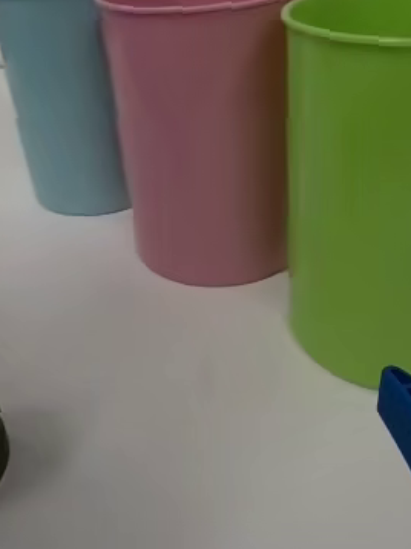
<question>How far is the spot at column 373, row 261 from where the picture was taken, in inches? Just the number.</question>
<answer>13.6</answer>
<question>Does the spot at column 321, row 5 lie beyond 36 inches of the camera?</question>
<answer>nope</answer>
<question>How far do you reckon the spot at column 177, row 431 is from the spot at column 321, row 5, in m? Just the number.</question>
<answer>0.282</answer>
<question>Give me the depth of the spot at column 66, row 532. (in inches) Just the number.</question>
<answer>12.7</answer>
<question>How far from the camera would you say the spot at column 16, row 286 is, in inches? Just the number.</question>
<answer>19.9</answer>
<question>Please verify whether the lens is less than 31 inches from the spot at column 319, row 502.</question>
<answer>yep</answer>
